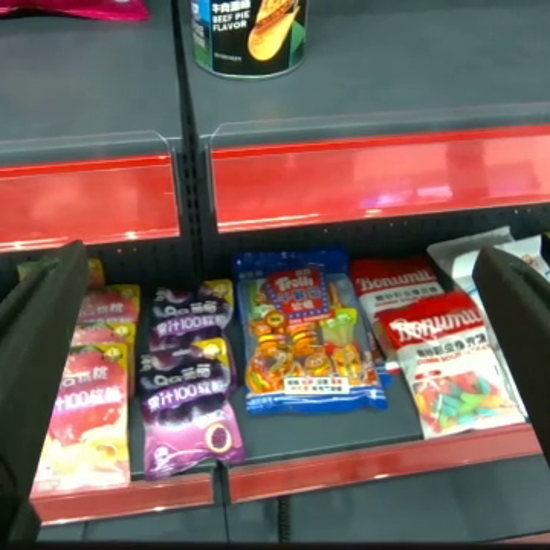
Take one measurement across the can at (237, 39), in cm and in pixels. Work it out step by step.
Physical size ≈ 6.2 cm
Endpoints: (193, 39), (304, 39)
Size in pixels = 304 - 193 = 111 px
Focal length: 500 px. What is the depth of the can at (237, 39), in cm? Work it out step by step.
Distance = focal length · physical size / size in pixels = 500 · 6.2 / 111 = 27.9 cm
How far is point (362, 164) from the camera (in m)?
0.23
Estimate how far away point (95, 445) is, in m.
0.55
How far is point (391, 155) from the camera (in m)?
0.24
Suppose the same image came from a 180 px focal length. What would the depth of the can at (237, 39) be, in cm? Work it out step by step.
Distance = focal length · physical size / size in pixels = 180 · 6.2 / 111 = 10.1 cm
